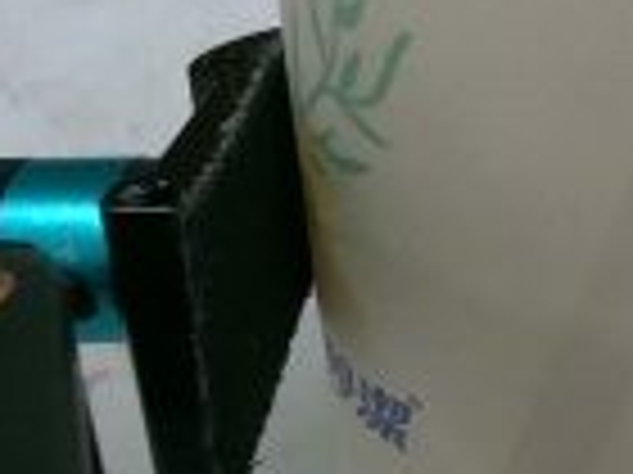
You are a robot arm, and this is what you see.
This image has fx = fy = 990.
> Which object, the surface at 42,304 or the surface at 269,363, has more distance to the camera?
The surface at 269,363.
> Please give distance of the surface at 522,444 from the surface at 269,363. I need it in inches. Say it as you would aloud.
One inch.
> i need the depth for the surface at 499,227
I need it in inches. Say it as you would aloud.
Three inches.
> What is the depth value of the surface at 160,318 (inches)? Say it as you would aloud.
Three inches.
